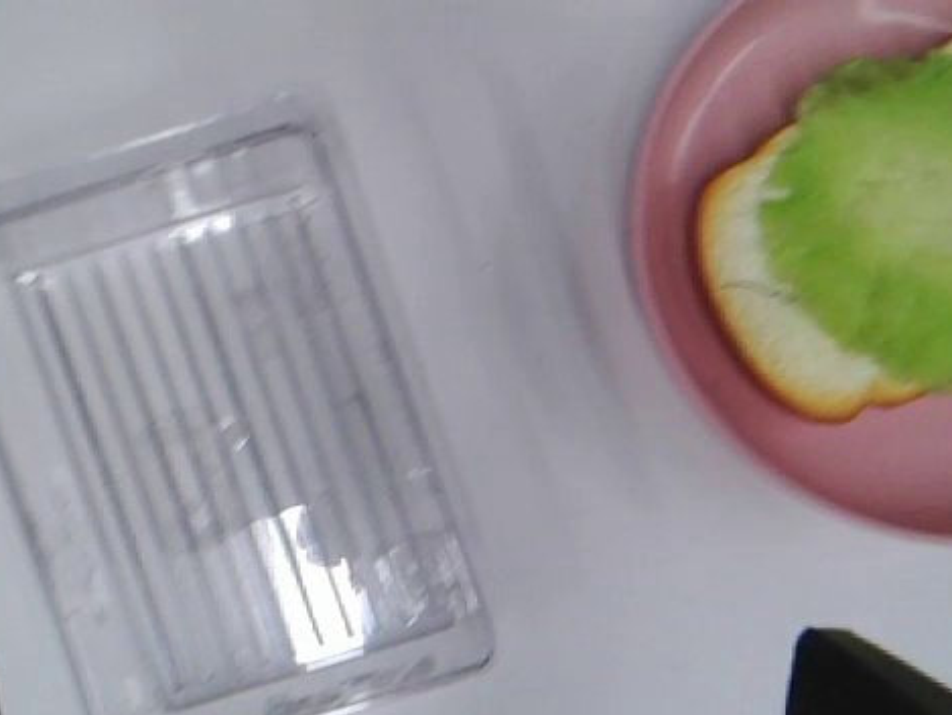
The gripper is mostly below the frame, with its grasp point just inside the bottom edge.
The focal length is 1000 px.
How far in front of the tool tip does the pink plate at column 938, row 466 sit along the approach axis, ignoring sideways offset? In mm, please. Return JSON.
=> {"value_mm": 224}
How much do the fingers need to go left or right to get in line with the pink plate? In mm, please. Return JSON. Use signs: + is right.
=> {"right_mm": 195}
